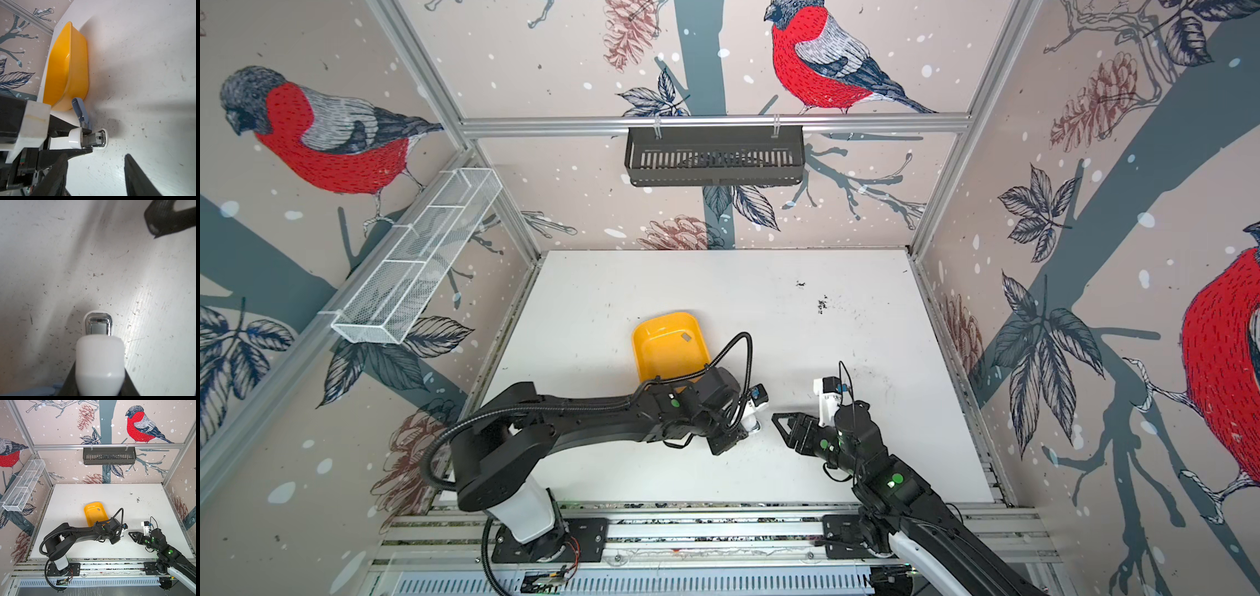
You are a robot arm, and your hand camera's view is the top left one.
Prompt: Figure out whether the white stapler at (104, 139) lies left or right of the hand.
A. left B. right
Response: B

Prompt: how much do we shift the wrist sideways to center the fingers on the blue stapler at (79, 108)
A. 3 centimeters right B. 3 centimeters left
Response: B

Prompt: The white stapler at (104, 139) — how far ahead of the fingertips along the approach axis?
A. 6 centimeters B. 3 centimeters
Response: A

